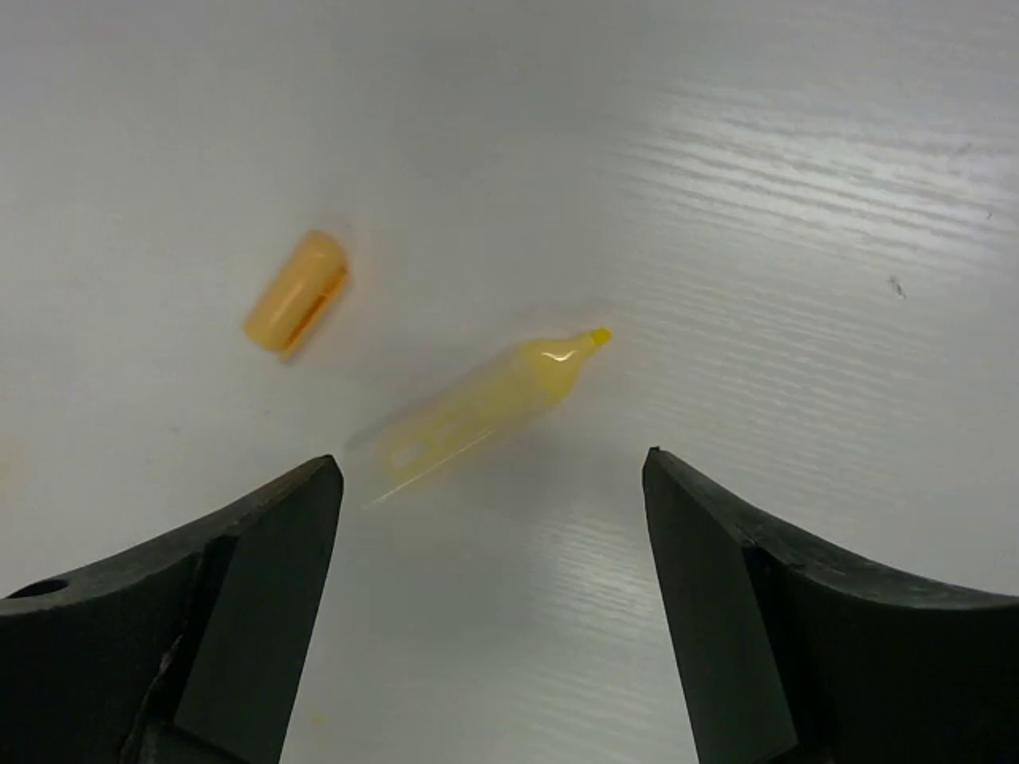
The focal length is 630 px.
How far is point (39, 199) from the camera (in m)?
0.232
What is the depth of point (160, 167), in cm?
22.3
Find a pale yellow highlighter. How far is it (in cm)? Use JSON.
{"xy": [478, 406], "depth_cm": 20.8}
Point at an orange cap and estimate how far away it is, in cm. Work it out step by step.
Position in the image: (296, 290)
Opposite edges: (264, 347), (339, 241)
Apparent size = √((339 - 264)² + (347 - 241)²) = 130 px
Physical size ≈ 4.3 cm
Depth = focal length × physical size / apparent size = 630 × 4.3 / 130 = 20.8 cm
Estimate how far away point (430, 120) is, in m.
0.207
